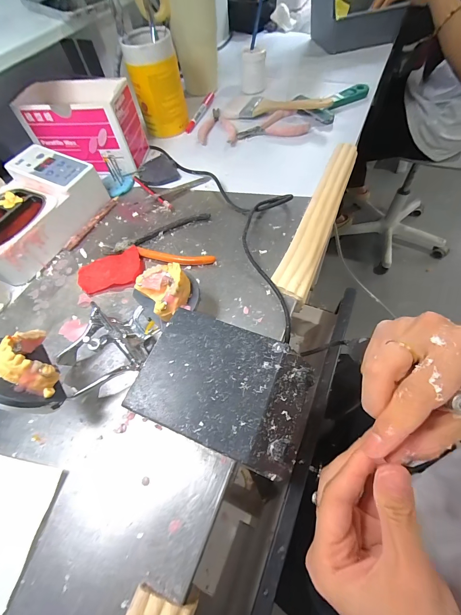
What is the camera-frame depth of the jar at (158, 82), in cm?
48.4
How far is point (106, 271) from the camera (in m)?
0.349
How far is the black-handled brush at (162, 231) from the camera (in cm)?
38.6
